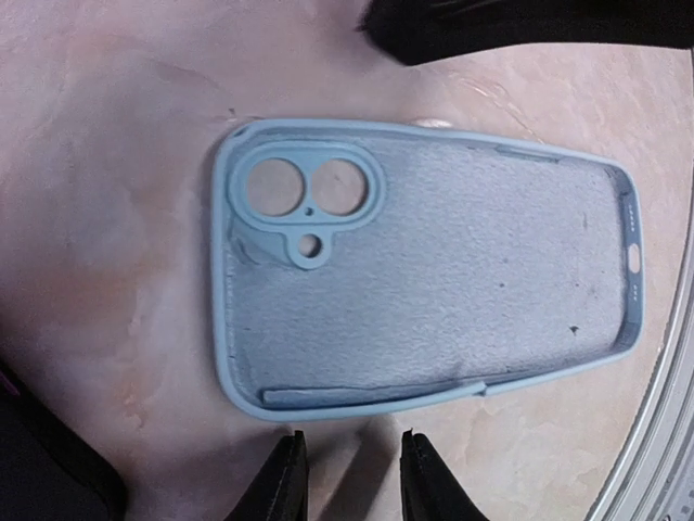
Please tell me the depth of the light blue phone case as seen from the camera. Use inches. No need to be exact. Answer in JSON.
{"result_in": 4}
